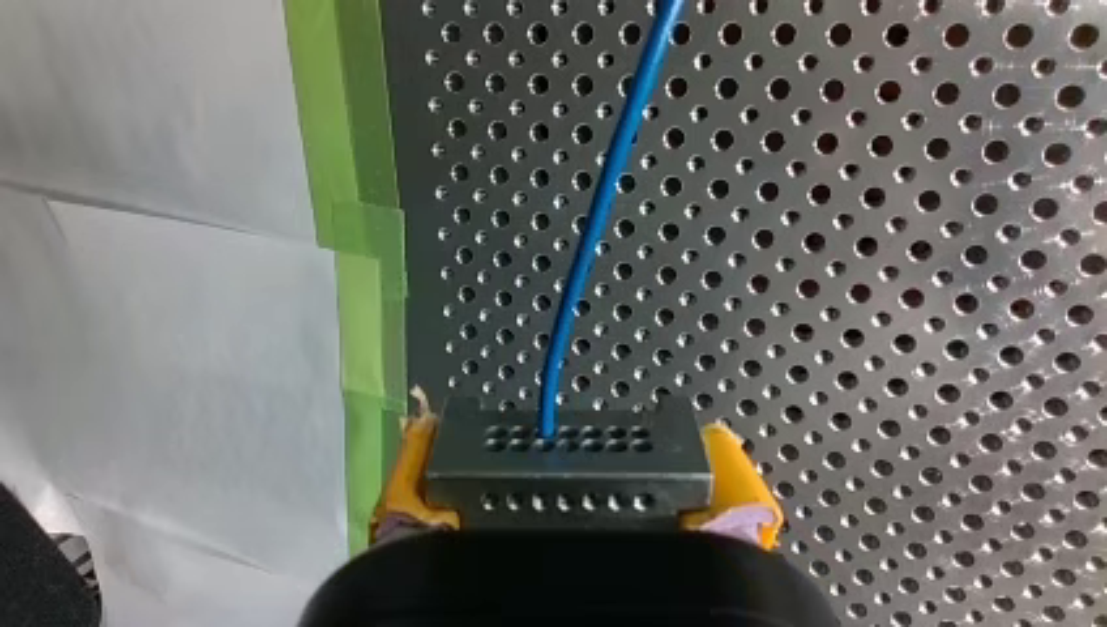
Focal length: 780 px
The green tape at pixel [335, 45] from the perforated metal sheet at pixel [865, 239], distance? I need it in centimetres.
25
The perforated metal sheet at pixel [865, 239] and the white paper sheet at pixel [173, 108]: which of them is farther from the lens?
white paper sheet
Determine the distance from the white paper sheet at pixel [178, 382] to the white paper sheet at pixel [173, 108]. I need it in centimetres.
18
